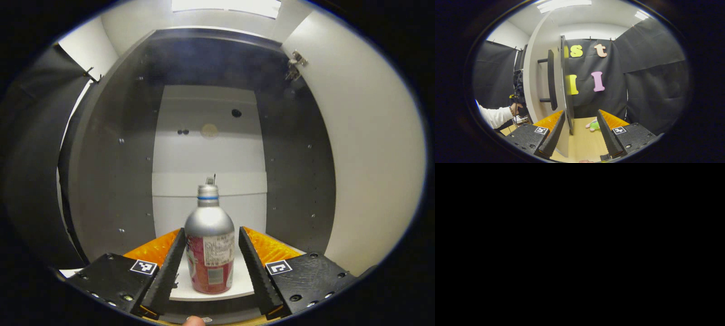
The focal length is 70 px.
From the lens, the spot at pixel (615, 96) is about 103.5 cm away.
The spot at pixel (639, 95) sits 74.6 cm from the camera.
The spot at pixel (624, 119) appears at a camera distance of 102.7 cm.
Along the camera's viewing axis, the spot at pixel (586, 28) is 114.6 cm out.
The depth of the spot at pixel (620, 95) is 102.8 cm.
